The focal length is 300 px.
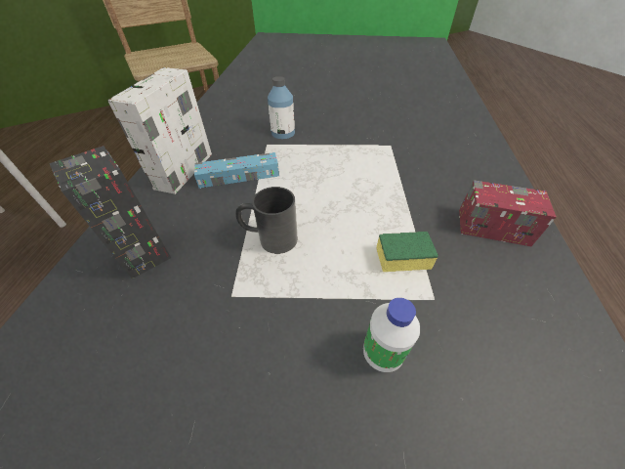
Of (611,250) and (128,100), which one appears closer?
(128,100)

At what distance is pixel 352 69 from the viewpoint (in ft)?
3.752

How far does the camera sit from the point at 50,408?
37.4 centimetres

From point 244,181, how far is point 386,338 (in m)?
0.480

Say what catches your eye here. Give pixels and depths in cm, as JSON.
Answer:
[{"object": "box", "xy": [110, 209], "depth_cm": 41.5}, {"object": "mug", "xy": [275, 225], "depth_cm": 48.4}, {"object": "bottle", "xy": [391, 334], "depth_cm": 33.8}]

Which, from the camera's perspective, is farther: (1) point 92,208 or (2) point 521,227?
(2) point 521,227

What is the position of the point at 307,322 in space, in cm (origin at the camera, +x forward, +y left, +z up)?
(45.0, 0.8, -13.3)

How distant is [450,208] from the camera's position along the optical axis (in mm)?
617

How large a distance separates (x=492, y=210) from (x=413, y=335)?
304mm

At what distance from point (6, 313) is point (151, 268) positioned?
1.094 m

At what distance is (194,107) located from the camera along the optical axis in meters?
0.657

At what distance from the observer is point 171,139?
0.607 m

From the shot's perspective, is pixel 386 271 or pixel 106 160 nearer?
pixel 106 160

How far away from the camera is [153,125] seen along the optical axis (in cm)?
55.5

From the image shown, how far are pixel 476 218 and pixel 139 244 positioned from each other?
1.884ft

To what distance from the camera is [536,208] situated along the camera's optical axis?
0.503 meters

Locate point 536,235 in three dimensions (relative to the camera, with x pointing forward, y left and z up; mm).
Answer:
(526, -395, -3)

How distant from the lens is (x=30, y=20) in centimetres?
182.8
